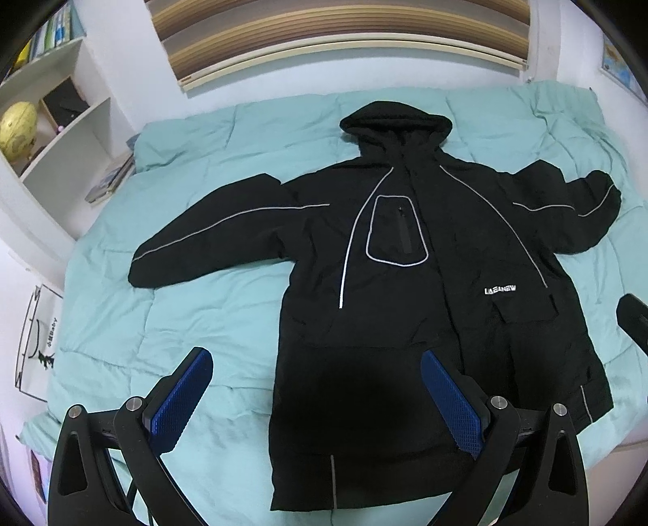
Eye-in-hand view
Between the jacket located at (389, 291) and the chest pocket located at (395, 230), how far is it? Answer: 13.2 cm
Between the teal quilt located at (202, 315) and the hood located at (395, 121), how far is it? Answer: 68.2 cm
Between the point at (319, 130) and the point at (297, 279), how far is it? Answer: 53.5 cm
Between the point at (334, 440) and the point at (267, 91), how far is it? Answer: 104.9 cm
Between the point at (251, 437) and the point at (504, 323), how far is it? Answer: 42.8 cm
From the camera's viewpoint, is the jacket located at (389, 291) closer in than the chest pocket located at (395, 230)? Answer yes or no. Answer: Yes
